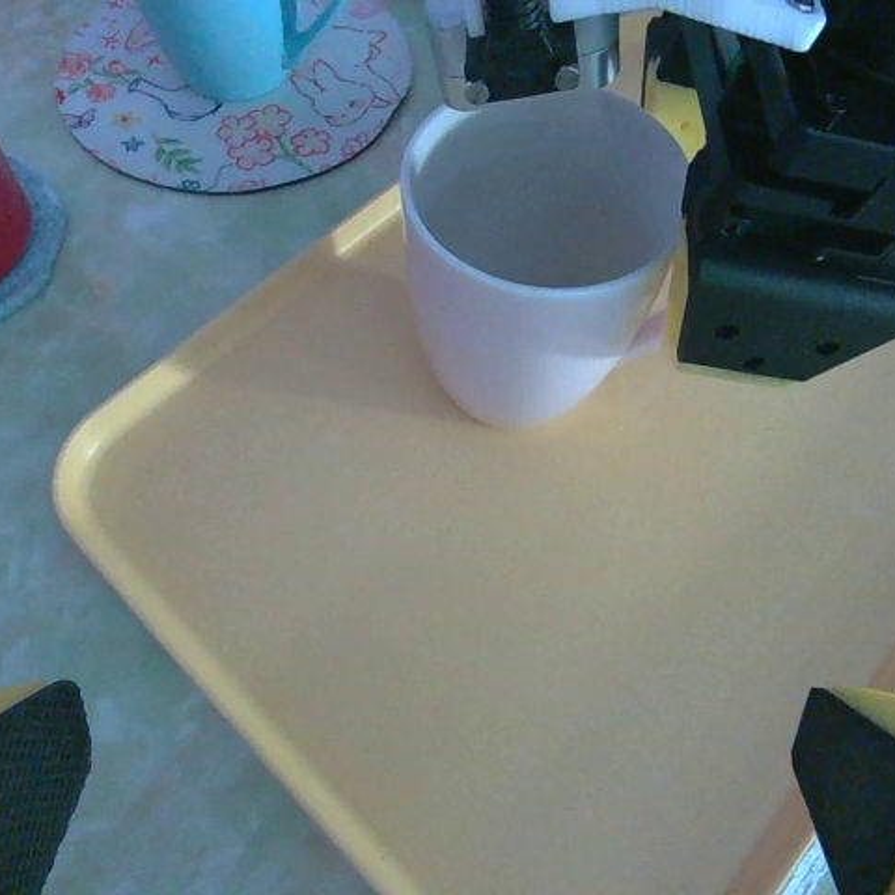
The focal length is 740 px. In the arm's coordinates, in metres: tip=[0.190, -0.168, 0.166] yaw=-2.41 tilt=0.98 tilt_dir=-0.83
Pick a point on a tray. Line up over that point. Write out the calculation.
Tray: at (526, 657)
Spot straight below the gripper: (443, 761)
Offset right in the picture ≈ 0.027 m
Offset up in the picture ≈ 0.032 m
Picture right, in the arm's axes = (cos(yaw), sin(yaw)) = (cos(-2.41), sin(-2.41)) = (-0.744, -0.668)
Picture up, in the arm's axes = (-sin(yaw), cos(yaw)) = (0.668, -0.744)
Move = offset right × picture right + offset up × picture up = 0.027 × (-0.744, -0.668) + 0.032 × (0.668, -0.744) = (0.001, -0.042) m
Goal = tip + move = (0.190, -0.168) + (0.001, -0.042) = (0.191, -0.210) m
Length of the move = √(0.001² + (-0.042)²) = 0.042 m
Lined up before moving (within 0.02 m)? 0.042 ≥ 0.02, so no
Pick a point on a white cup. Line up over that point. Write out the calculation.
White cup: at (543, 200)
Spot straight below the gripper: (443, 761)
Offset right in the picture ≈ 0.033 m
Offset up in the picture ≈ 0.170 m
Picture right, in the arm's axes = (cos(yaw), sin(yaw)) = (cos(-2.41), sin(-2.41)) = (-0.744, -0.668)
Picture up, in the arm's axes = (-sin(yaw), cos(yaw)) = (0.668, -0.744)
Move = offset right × picture right + offset up × picture up = 0.033 × (-0.744, -0.668) + 0.170 × (0.668, -0.744) = (0.089, -0.149) m
Goal = tip + move = (0.190, -0.168) + (0.089, -0.149) = (0.279, -0.317) m
Length of the move = √(0.089² + (-0.149)²) = 0.174 m
Lined up before moving (within 0.02 m)? 0.174 ≥ 0.02, so no
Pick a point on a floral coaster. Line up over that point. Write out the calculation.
Floral coaster: at (127, 107)
Spot straight below the gripper: (443, 761)
Offset right in the picture ≈ -0.158 m
Offset up in the picture ≈ 0.297 m
Picture right, in the arm's axes = (cos(yaw), sin(yaw)) = (cos(-2.41), sin(-2.41)) = (-0.744, -0.668)
Picture up, in the arm's axes = (-sin(yaw), cos(yaw)) = (0.668, -0.744)
Move = offset right × picture right + offset up × picture up = -0.158 × (-0.744, -0.668) + 0.297 × (0.668, -0.744) = (0.316, -0.115) m
Goal = tip + move = (0.190, -0.168) + (0.316, -0.115) = (0.506, -0.283) m
Length of the move = √(0.316² + (-0.115)²) = 0.336 m
Lined up before moving (within 0.02 m)? 0.336 ≥ 0.02, so no
